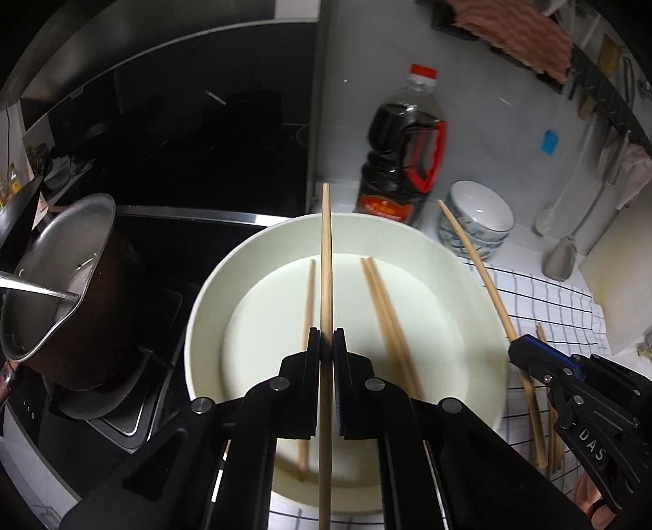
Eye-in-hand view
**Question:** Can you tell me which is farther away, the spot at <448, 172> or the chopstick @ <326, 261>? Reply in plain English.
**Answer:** The more distant is the spot at <448, 172>.

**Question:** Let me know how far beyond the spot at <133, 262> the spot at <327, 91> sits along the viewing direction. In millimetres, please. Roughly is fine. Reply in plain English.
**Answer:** That's about 111 millimetres.

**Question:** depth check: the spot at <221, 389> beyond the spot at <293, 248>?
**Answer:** Nope

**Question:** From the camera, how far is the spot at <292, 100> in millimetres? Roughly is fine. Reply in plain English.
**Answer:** 241 millimetres or so.

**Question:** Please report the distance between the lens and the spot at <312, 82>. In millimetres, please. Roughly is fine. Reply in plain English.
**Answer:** Its depth is about 224 millimetres.

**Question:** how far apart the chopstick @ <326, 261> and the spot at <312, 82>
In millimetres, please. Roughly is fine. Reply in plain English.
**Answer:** It comes to 219 millimetres.

